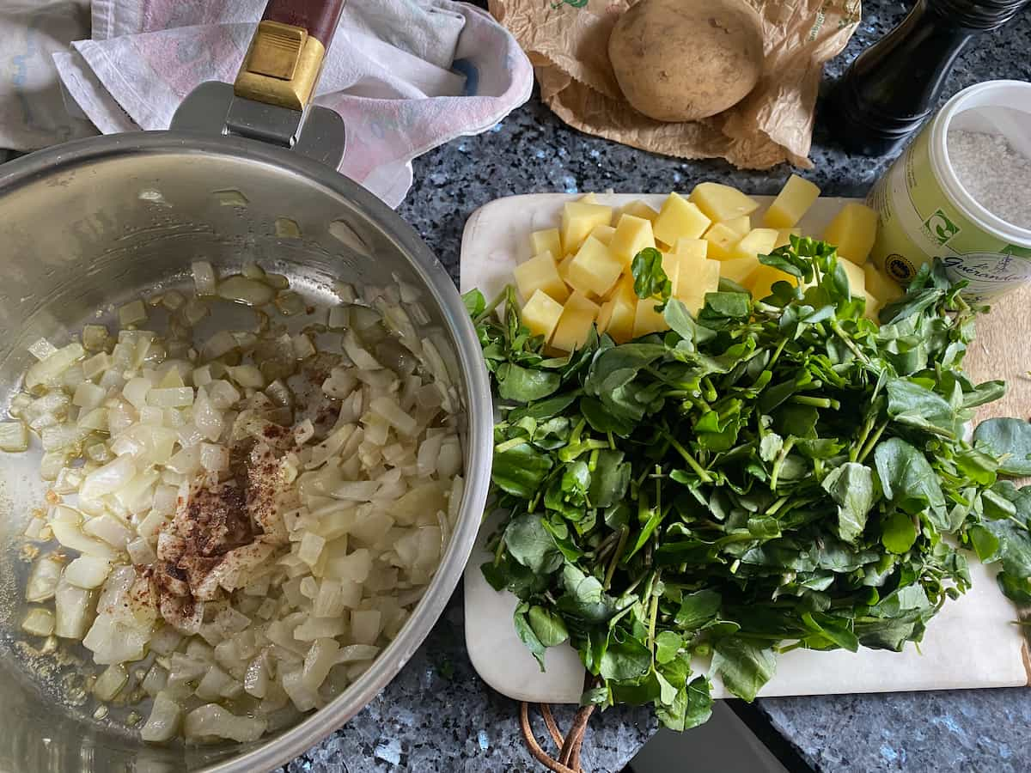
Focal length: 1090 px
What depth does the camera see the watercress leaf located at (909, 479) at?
Around 0.45 meters.
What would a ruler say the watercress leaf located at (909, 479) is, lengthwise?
Approximately 0.04 meters.
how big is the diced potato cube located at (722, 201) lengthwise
Around 0.03 meters long.
